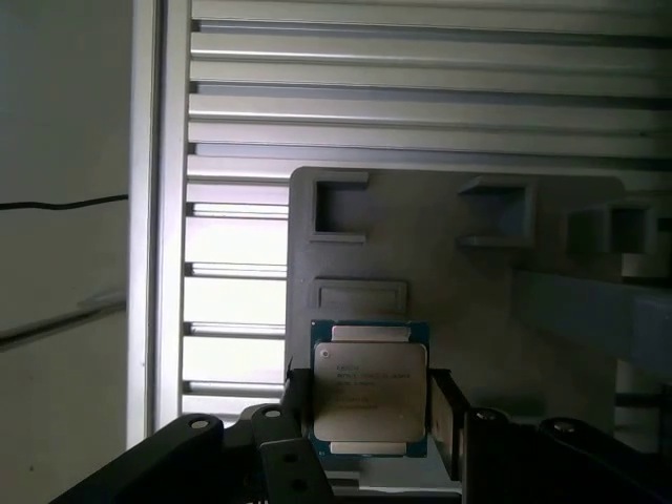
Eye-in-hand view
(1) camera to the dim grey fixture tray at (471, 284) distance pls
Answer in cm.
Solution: about 26.7 centimeters
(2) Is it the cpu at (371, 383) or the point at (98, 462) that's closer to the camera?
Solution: the cpu at (371, 383)
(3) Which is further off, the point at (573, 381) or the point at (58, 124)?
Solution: the point at (58, 124)
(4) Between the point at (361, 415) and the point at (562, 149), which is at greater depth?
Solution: the point at (562, 149)
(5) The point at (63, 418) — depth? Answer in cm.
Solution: about 112.2 centimeters
